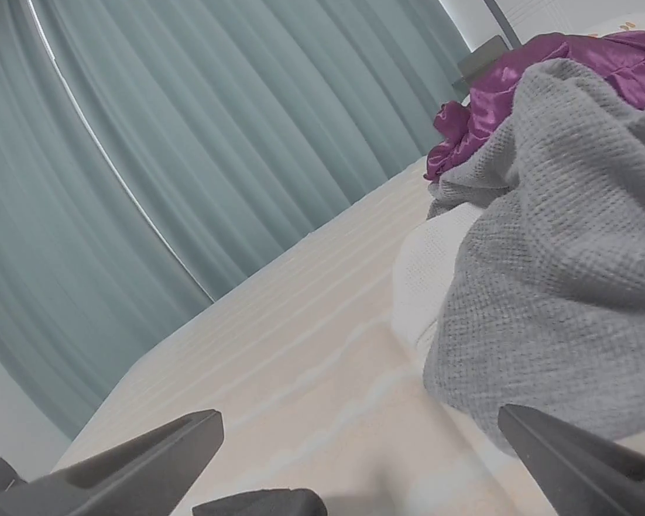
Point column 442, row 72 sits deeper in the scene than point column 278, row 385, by 100 cm.
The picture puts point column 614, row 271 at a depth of 7 cm.
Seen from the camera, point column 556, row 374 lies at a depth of 9 cm.
